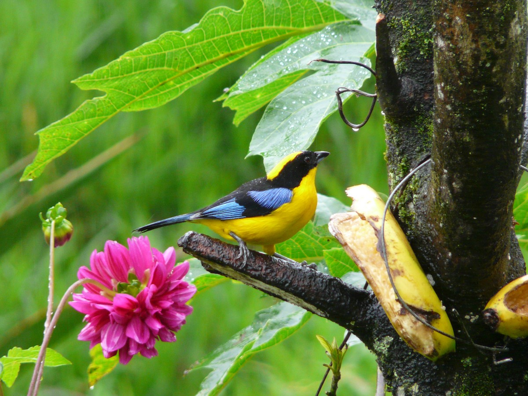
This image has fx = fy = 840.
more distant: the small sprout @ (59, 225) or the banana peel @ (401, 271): The small sprout
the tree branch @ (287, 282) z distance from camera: 63 cm
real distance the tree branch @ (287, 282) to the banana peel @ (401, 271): 9 cm
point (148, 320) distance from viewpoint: 60 cm
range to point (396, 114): 63 cm
